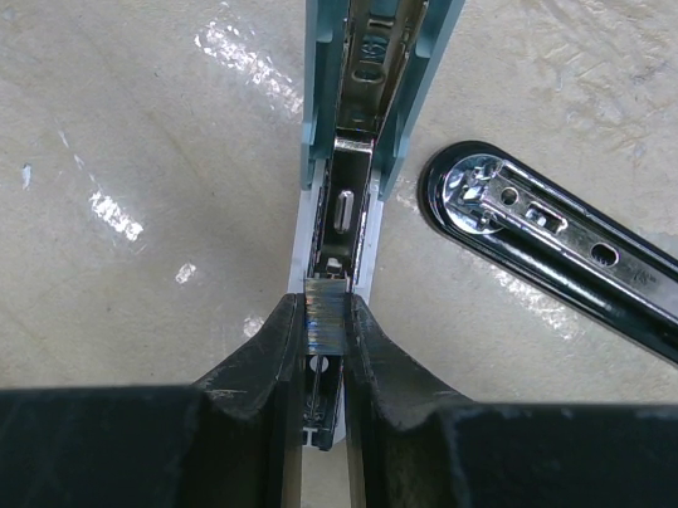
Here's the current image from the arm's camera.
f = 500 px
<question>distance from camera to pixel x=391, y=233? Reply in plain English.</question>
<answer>Somewhere near 18.5 cm.</answer>
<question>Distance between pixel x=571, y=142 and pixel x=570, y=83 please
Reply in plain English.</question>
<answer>2.2 cm or so.</answer>
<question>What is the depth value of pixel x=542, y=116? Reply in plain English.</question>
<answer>18.4 cm from the camera.</answer>
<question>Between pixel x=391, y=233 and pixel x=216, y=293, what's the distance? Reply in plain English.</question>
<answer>About 6.9 cm, straight-line.</answer>
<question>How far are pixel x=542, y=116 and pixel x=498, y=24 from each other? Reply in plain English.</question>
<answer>Straight line: 3.7 cm.</answer>
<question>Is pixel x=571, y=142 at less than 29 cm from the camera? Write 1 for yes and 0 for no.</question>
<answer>1</answer>
